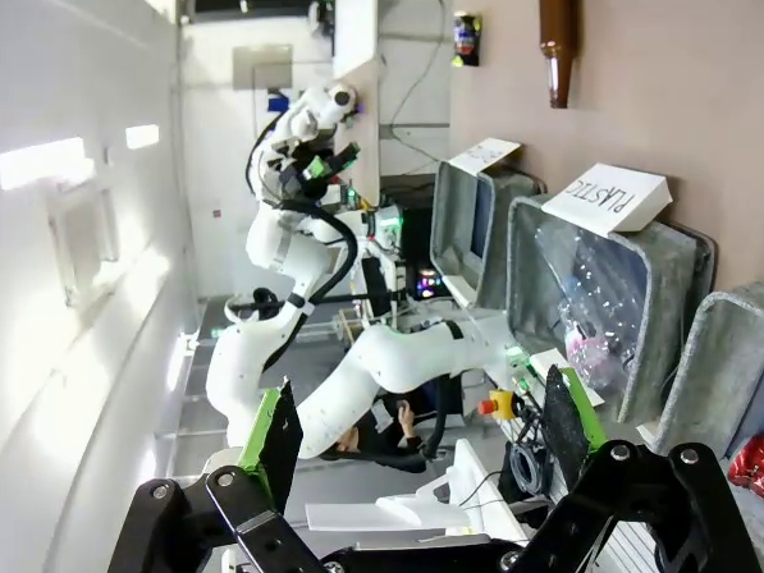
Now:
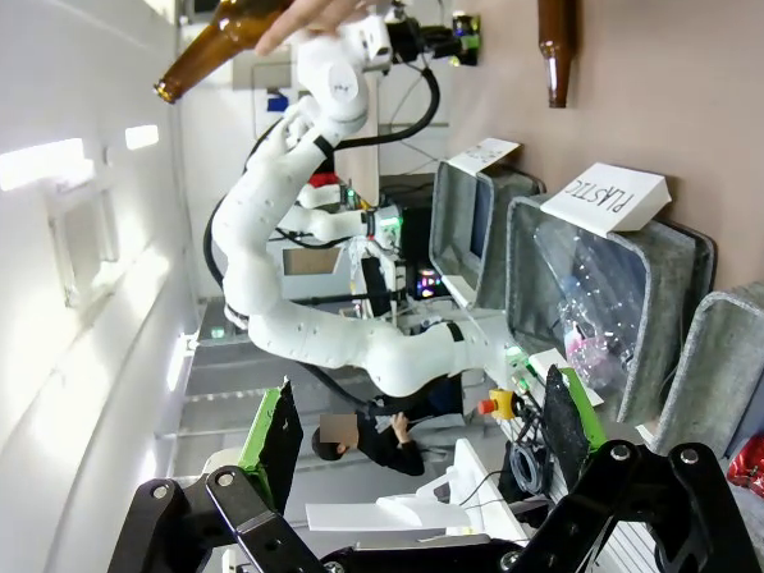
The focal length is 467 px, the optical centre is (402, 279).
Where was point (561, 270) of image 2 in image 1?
[562, 270]
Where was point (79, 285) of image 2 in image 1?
[80, 285]
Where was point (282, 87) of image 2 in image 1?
[283, 87]
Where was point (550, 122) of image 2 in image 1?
[552, 122]
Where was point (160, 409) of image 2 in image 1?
[160, 409]
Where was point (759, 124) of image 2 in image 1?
[760, 125]
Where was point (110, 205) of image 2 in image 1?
[111, 204]
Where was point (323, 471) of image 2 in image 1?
[322, 471]
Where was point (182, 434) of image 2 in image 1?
[181, 433]
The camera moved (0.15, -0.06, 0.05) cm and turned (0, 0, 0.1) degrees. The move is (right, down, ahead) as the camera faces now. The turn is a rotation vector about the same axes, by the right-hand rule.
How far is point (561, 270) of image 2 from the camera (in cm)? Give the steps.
In image 1: (562, 270)
Lens distortion: small
Corrected for the turn = (562, 270) rotated by (0, 0, -0.1) degrees = (562, 270)
Shift in x = 562 - 561 = 1 px, too small to triangulate
Estimated depth ≈ 65.9 cm
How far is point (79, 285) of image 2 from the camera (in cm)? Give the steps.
In image 1: (80, 285)
Lens distortion: too large to triangulate
Estimated depth ≈ 243.3 cm
